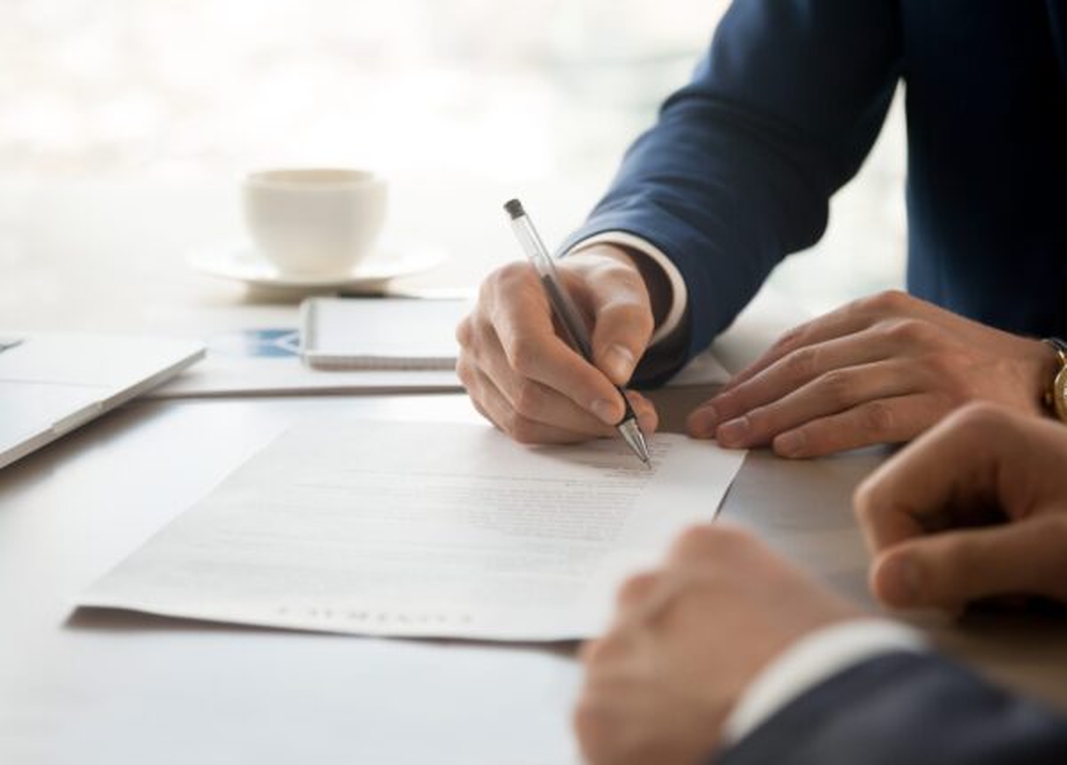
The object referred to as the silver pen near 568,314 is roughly 5.4 in long.
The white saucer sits 50.5 in from the camera.
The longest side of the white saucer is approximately 6.1 in.
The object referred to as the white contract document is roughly 10.2 in long.
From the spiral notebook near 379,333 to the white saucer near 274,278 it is 5.8 in.
